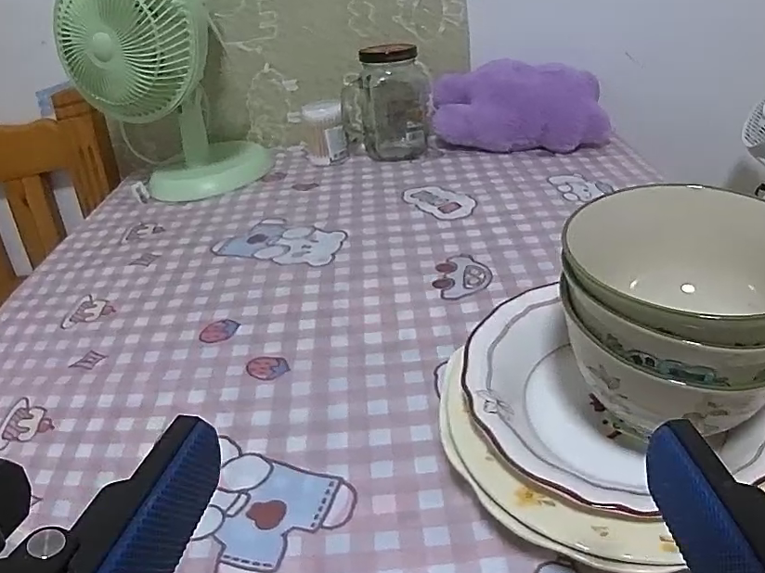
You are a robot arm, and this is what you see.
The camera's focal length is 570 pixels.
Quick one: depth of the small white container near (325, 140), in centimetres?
Maybe 69.4 cm.

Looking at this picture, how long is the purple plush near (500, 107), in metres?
It's 0.215 m long.

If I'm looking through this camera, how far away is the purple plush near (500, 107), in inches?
The camera is 27.4 in from the purple plush near (500, 107).

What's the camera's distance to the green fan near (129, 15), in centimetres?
About 49.0 cm.

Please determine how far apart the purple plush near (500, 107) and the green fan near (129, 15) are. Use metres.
Just about 0.452 m.

